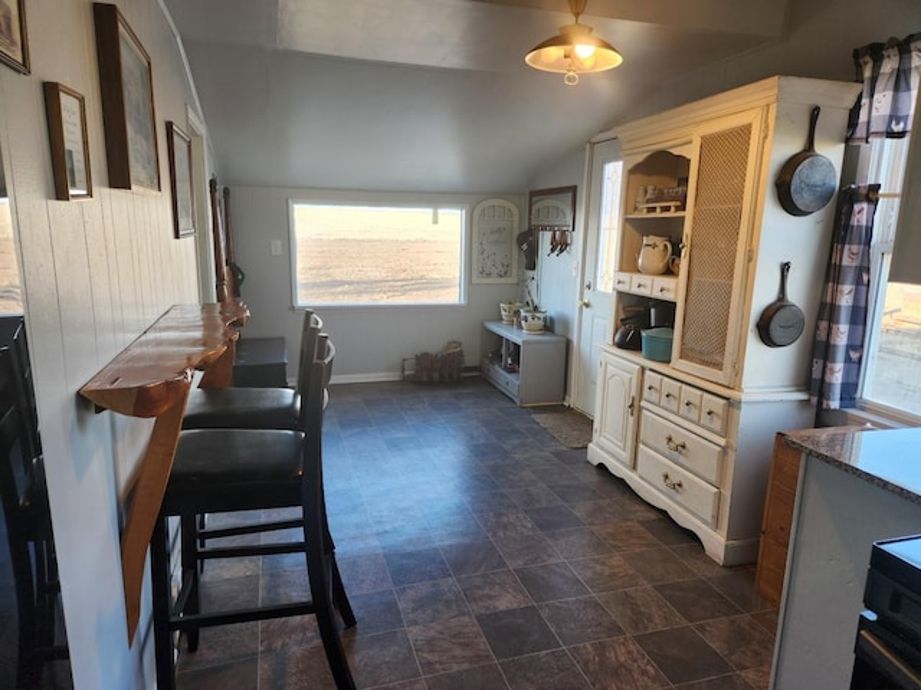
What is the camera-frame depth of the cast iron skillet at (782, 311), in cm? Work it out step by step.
Edge pixels: (790, 263), (759, 338)
Physical span across the line of sight ≈ 33.4 cm
Span in pixels = √((790 − 759)² + (338 − 263)²) = 81 px
Focal length ≈ 580 px
Distance = focal length × physical span ÷ span in pixels = 580 × 33.4 ÷ 81 = 239.2 cm
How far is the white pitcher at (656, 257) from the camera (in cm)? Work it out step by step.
Edge pixels: (653, 235), (653, 276)
Physical span across the line of sight ≈ 21.6 cm
Span in pixels = 276 − 235 = 41 px
Distance = focal length × physical span ÷ span in pixels = 580 × 21.6 ÷ 41 = 305.6 cm
